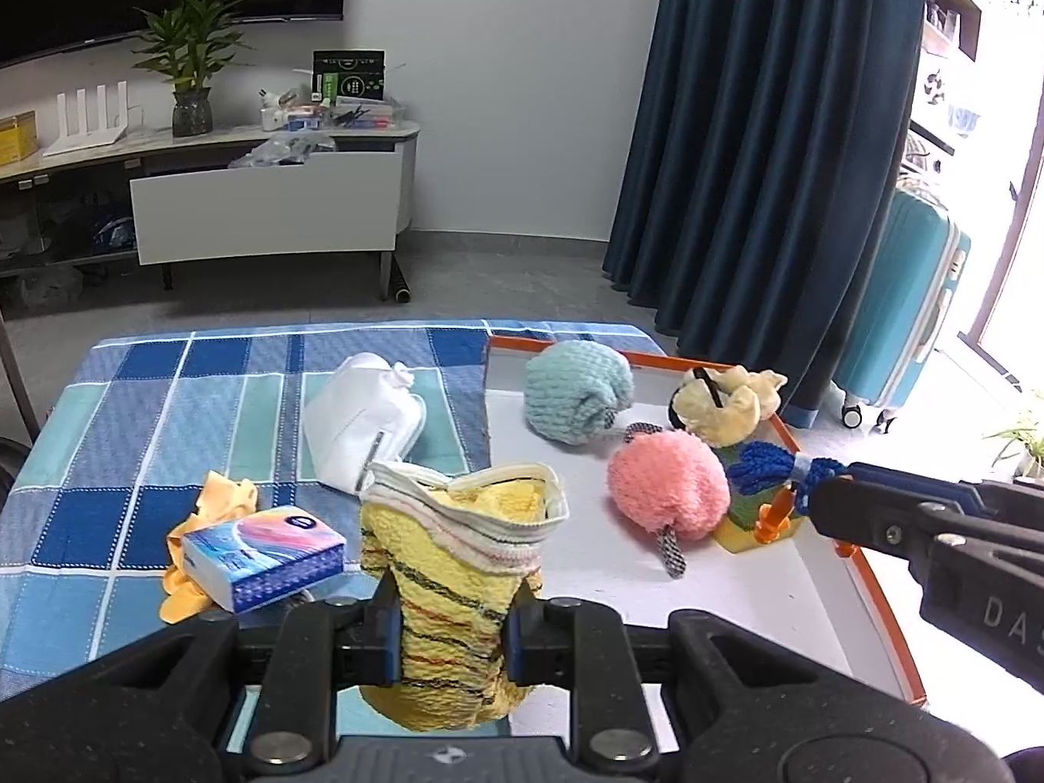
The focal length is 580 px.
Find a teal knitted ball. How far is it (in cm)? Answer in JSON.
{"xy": [576, 393], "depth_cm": 38.4}
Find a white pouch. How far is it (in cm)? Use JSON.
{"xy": [363, 435], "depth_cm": 36.5}
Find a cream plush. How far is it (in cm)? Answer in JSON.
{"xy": [726, 396], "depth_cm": 40.4}
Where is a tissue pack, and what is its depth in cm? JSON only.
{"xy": [263, 555], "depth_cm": 26.4}
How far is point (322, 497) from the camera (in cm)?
36.0
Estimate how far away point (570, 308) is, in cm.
156.5
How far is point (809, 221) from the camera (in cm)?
95.5
